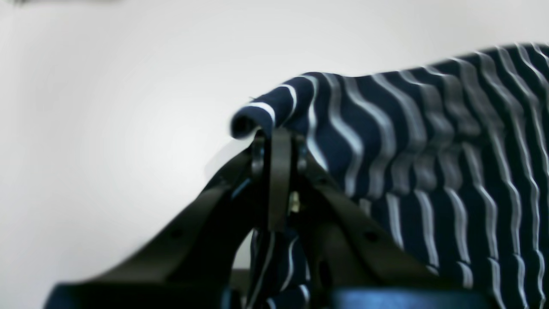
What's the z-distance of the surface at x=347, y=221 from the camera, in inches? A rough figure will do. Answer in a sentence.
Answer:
Seen from the camera, the surface at x=347, y=221 lies at a depth of 3 inches.
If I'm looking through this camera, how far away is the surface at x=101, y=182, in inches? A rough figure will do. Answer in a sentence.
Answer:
The image puts the surface at x=101, y=182 at a depth of 8 inches.
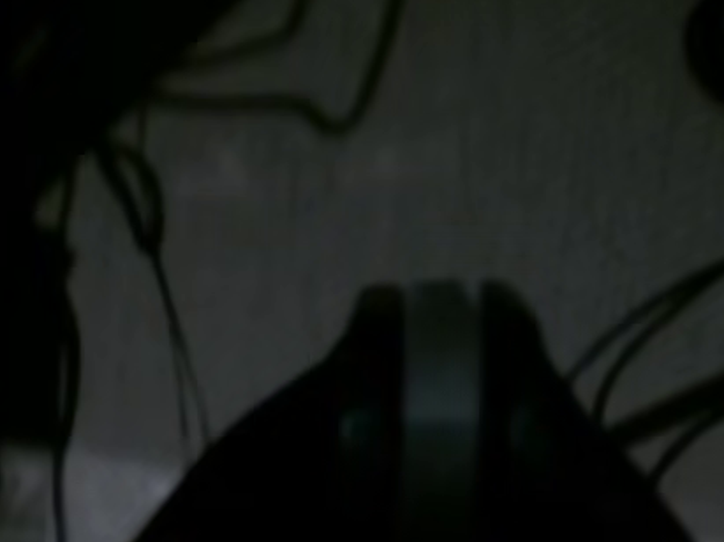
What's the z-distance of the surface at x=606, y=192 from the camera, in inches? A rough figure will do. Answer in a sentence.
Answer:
Seen from the camera, the surface at x=606, y=192 lies at a depth of 30 inches.
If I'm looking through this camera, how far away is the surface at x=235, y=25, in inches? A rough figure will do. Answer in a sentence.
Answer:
The image puts the surface at x=235, y=25 at a depth of 34 inches.
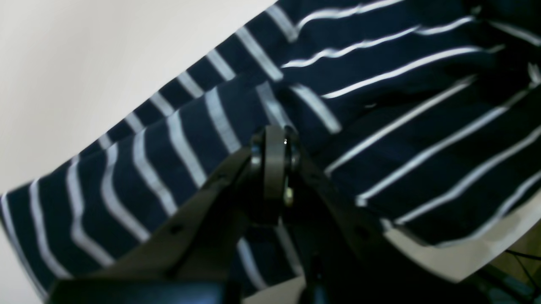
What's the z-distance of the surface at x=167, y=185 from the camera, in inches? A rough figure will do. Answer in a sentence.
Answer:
Seen from the camera, the surface at x=167, y=185 lies at a depth of 7 inches.
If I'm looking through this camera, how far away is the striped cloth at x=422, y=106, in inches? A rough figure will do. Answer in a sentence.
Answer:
The image puts the striped cloth at x=422, y=106 at a depth of 6 inches.
